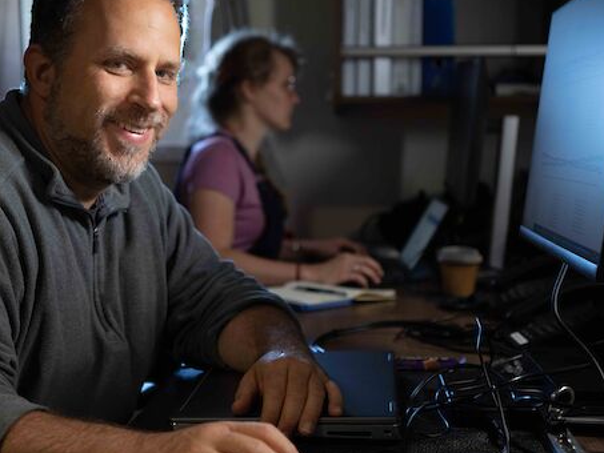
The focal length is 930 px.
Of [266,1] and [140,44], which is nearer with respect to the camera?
[140,44]

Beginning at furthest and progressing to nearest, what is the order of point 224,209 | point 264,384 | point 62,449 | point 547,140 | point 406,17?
point 406,17
point 224,209
point 547,140
point 264,384
point 62,449

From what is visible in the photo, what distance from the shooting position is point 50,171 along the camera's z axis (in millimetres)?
1211

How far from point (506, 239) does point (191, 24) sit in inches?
61.5

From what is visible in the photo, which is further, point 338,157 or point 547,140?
point 338,157

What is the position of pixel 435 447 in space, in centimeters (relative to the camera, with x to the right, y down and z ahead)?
(14, 23, 97)

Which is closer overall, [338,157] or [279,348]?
[279,348]

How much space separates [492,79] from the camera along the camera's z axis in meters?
3.16

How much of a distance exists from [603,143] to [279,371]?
0.45 metres

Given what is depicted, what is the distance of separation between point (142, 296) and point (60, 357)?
7.8 inches

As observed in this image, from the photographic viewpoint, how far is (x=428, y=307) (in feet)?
6.18

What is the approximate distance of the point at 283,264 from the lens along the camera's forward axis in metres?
2.32

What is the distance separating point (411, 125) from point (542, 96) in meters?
1.87

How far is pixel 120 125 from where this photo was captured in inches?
50.8

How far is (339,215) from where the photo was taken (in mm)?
3411

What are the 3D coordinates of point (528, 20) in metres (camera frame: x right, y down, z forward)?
(0.78, -0.71, 3.28)

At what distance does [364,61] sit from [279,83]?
391 millimetres

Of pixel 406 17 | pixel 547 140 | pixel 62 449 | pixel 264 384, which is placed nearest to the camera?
pixel 62 449

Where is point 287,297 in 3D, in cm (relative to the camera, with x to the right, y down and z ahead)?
(-3, 15, 194)

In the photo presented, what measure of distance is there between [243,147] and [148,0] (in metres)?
1.47

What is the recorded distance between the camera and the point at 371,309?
1.86 m

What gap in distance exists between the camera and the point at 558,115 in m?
1.35

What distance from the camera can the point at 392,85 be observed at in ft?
10.1
